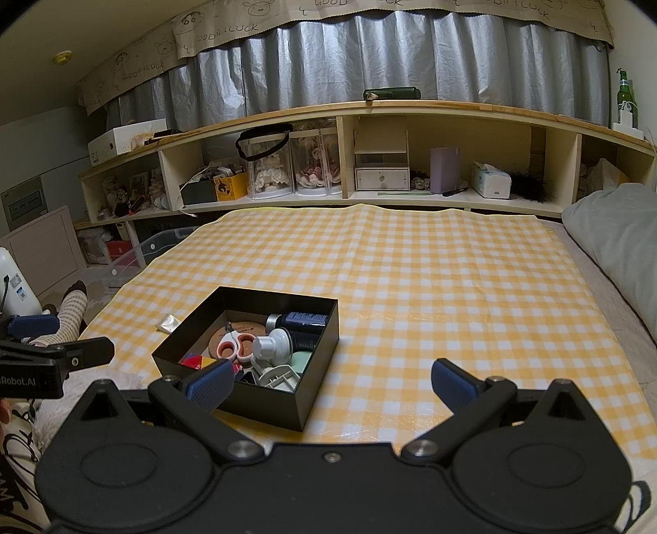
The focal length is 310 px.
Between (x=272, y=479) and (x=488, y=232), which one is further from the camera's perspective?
(x=488, y=232)

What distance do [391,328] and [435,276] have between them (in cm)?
16.7

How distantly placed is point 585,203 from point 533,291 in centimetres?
38.6

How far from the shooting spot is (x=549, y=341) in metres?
0.377

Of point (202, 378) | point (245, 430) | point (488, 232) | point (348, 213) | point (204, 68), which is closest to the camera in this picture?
point (202, 378)

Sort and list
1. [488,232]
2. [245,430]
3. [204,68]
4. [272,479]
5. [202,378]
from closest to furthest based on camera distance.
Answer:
[272,479] < [202,378] < [245,430] < [488,232] < [204,68]

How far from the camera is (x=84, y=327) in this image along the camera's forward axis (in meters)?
0.535

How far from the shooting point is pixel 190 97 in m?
1.111

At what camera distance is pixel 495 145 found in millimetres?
883

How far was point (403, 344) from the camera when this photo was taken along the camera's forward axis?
0.429 metres

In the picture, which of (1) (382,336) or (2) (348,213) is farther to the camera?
(2) (348,213)

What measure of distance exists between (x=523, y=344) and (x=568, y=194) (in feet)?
2.086

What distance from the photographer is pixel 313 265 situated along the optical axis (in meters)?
0.633

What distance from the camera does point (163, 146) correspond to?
928 millimetres

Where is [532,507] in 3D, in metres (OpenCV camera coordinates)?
(0.034, 0.038, 0.033)

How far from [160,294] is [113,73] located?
1.557 metres

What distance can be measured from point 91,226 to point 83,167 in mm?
568

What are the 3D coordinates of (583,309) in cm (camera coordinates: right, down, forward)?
(45.1, 4.5, 41.5)

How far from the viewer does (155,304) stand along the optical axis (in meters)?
0.543

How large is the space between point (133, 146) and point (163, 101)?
38.0 cm

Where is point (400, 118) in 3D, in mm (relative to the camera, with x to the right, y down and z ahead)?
(213, -538, 870)

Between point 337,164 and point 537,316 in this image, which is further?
point 337,164

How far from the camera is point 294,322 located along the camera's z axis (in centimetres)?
41.1
